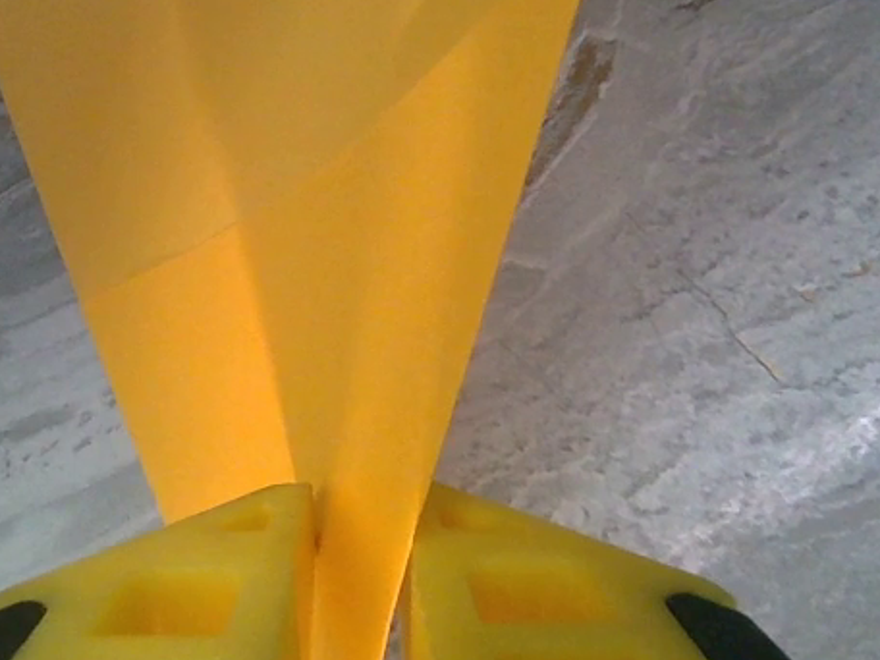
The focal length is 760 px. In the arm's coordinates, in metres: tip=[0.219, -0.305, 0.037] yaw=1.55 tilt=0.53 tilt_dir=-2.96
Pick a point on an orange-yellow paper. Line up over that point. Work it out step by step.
Orange-yellow paper: at (275, 24)
Going straight down, the gripper lands at: (349, 520)
Offset right in the image ≈ -0.012 m
Offset up in the image ≈ 0.069 m
Image right, in the arm's axes = (cos(yaw), sin(yaw)) = (cos(1.55), sin(1.55)) = (0.021, 1.000)
Image up, in the arm's axes = (-sin(yaw), cos(yaw)) = (-1.000, 0.021)
Move = offset right · image right + offset up · image up = -0.012 · (0.021, 1.000) + 0.069 · (-1.000, 0.021) = (-0.069, -0.011) m
Goal = tip + move = (0.219, -0.305) + (-0.069, -0.011) = (0.150, -0.316) m
Length of the move = √((-0.069)² + (-0.011)²) = 0.070 m
Lined up before moving (within 0.02 m)? 0.070 ≥ 0.02, so no
